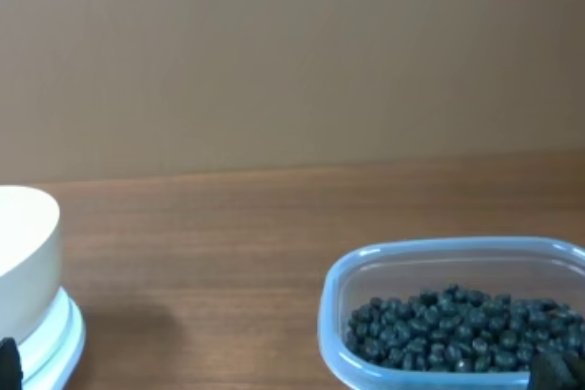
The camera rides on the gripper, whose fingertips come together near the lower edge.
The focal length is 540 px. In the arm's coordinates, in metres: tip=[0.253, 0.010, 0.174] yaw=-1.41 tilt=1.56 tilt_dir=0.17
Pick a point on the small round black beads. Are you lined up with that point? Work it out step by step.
Small round black beads: at (471, 332)
Going straight down, the gripper lands: below the picture
Error right in the picture ~ 0.085 m
Error up in the picture ~ 0.149 m
Picture right, in the arm's axes = (cos(yaw), sin(yaw)) = (cos(-1.41), sin(-1.41)) = (0.160, -0.987)
Picture up, in the arm's axes = (-sin(yaw), cos(yaw)) = (0.987, 0.160)
Move = error right * picture right + error up * picture up = 0.085 * (0.160, -0.987) + 0.149 * (0.987, 0.160) = (0.161, -0.060) m
Goal = tip + move = (0.253, 0.010) + (0.161, -0.060) = (0.414, -0.050) m
Length of the move = sqrt(0.161**2 + (-0.060)**2) = 0.172 m
Lined up (within 0.02 m)? 0.172 >= 0.02, so no
